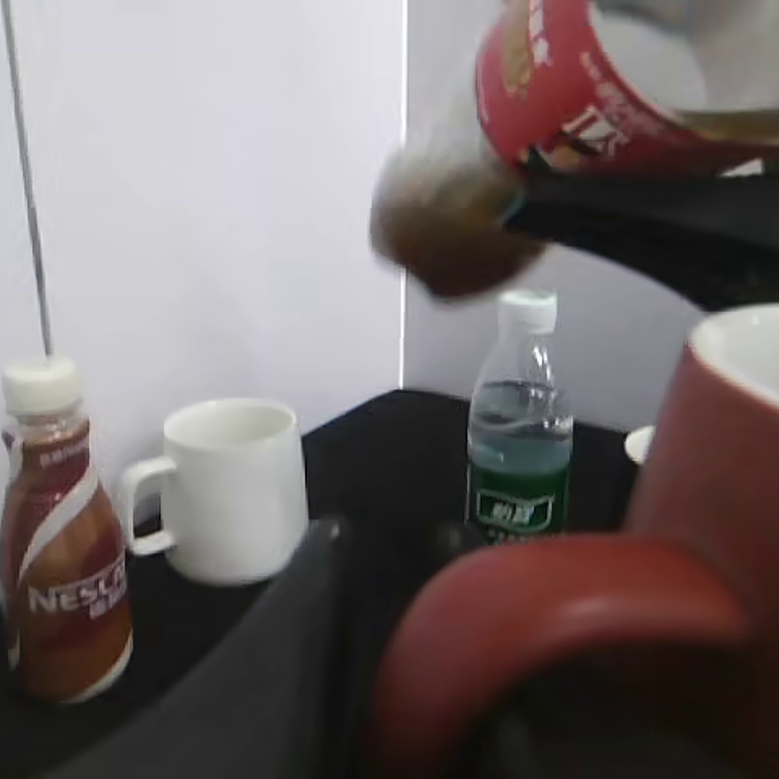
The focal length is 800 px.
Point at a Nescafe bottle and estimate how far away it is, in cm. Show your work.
Location: (60, 537)
Opposite edges: (42, 362), (74, 701)
Size in the image = √((74 - 42)² + (701 - 362)²) = 341 px
True size ≈ 16.1 cm
Depth = focal length × true size / size in the image = 800 × 16.1 / 341 = 37.8 cm
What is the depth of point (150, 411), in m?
0.547
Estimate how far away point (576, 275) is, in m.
0.726
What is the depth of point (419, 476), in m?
0.625
